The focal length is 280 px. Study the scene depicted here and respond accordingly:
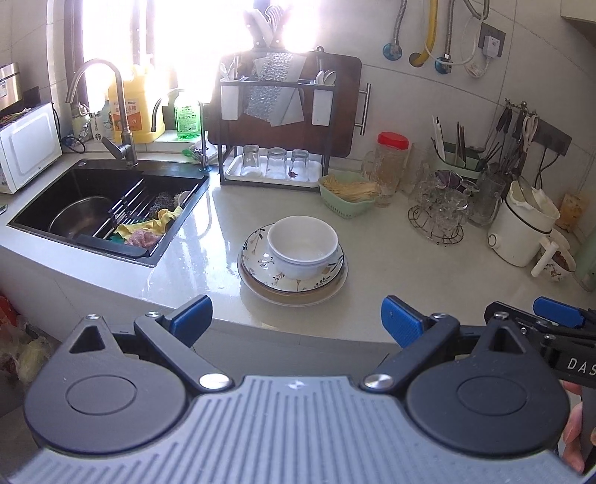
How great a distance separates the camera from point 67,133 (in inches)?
34.64

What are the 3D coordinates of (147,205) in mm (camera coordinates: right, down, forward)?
(-475, -90, 790)

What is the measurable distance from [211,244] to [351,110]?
1.661 feet

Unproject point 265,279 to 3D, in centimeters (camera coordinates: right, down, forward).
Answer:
(-5.4, 7.8, 46.7)

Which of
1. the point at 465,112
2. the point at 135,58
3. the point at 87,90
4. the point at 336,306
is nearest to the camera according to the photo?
the point at 336,306

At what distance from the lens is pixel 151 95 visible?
30.80 inches

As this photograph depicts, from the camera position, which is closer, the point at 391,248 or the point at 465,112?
the point at 391,248

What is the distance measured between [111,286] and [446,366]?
1.823ft

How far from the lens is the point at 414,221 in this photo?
2.252 ft

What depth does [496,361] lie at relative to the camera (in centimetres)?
5.6

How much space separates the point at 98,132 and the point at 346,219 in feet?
3.48

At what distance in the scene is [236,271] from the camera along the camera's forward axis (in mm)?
514

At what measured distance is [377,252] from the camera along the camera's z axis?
58.8 centimetres

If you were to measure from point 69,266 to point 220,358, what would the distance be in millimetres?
393

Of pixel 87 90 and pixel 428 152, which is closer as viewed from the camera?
pixel 428 152

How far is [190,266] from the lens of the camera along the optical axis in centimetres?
51.3

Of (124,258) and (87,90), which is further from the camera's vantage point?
(87,90)

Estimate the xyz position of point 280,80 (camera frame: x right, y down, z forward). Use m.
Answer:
(-0.038, -0.355, 0.574)

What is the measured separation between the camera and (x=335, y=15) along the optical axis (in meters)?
0.58

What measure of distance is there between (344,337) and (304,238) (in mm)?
194

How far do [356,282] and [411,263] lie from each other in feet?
0.49

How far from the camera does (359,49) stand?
0.63 meters

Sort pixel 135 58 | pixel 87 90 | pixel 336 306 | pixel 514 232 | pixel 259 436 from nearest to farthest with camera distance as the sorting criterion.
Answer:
pixel 259 436
pixel 336 306
pixel 514 232
pixel 135 58
pixel 87 90
